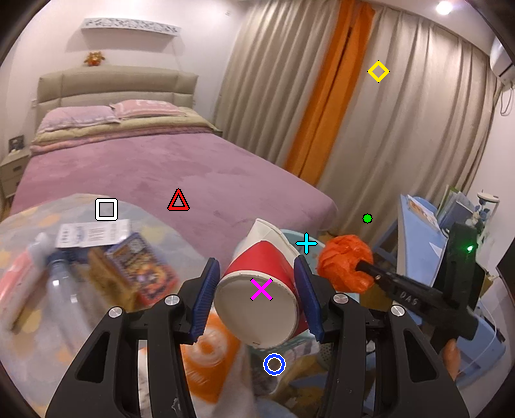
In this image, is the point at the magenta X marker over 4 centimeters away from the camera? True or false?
true
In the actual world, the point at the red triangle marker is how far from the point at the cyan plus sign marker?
approximately 52.6 centimeters
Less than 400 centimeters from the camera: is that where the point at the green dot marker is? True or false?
true
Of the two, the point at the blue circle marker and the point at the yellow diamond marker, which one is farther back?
the point at the yellow diamond marker
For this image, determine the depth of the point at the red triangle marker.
approximately 74.4 centimeters
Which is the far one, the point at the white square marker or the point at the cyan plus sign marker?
the point at the cyan plus sign marker
